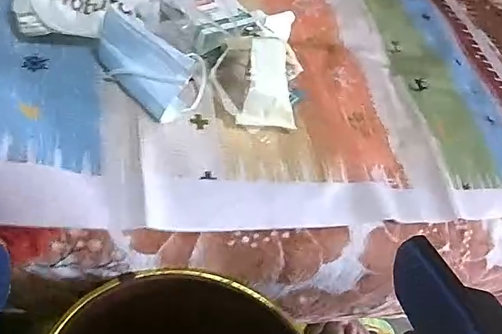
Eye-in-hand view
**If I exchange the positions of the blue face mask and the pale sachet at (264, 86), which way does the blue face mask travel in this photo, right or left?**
Right

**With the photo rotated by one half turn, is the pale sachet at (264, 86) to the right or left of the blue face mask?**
Left

